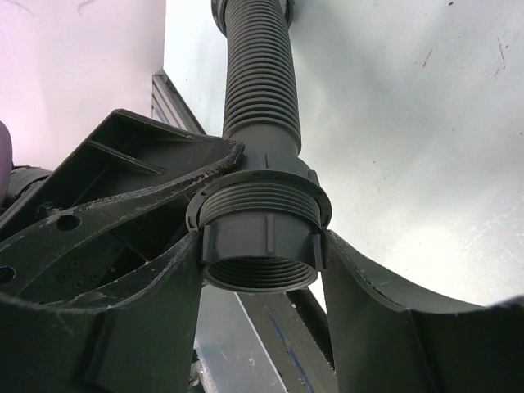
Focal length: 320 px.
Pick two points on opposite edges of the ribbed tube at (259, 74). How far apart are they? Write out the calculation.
True size ≈ 4.2 cm
Endpoints: (228, 74), (294, 75)
Apparent size = √((294 - 228)² + (75 - 74)²) = 66 px
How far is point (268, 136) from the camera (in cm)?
16.3
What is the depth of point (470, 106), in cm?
17.4
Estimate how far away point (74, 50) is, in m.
0.553
